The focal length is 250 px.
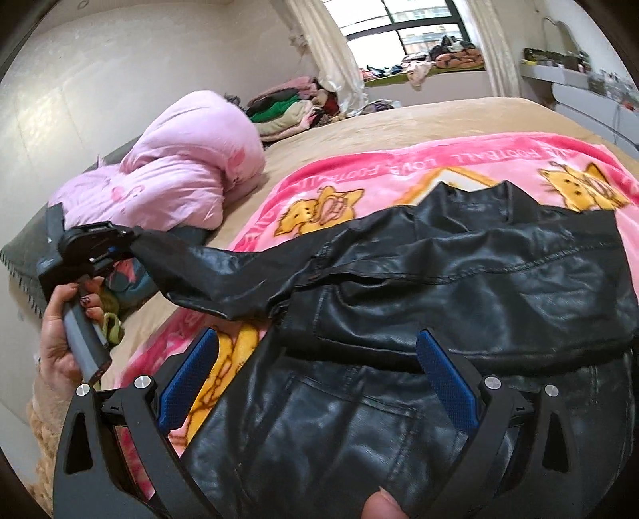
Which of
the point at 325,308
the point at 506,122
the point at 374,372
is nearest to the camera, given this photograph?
the point at 374,372

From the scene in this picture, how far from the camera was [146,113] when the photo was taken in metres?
1.272

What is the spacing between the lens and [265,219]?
0.591 metres

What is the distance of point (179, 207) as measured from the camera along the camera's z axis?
59.1cm

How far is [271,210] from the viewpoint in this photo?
614 mm

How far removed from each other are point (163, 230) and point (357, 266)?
0.562 meters

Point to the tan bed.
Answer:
[399, 119]

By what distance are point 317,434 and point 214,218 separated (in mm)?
693

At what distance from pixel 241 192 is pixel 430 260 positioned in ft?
2.652

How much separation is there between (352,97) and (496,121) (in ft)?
6.308

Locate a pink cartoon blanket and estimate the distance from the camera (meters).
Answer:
(360, 171), 0.599 meters

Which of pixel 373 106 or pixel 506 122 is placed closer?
pixel 506 122

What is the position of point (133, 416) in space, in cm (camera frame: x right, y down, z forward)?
(-5.7, 4.8, 4.8)

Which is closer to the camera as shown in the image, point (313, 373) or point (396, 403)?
point (396, 403)

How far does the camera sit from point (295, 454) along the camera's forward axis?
15.2 cm

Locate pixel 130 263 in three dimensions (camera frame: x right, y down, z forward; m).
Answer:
(-0.512, 0.003, 0.527)

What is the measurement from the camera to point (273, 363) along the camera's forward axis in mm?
246

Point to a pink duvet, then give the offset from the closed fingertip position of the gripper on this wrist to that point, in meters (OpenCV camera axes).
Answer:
[180, 175], offset (-0.389, -0.280, 0.453)

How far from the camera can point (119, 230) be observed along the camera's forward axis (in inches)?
9.70

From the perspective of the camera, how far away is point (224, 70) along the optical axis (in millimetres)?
1853

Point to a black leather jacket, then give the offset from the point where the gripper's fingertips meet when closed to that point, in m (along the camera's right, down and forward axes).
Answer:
[459,287], offset (0.144, -0.011, 0.090)
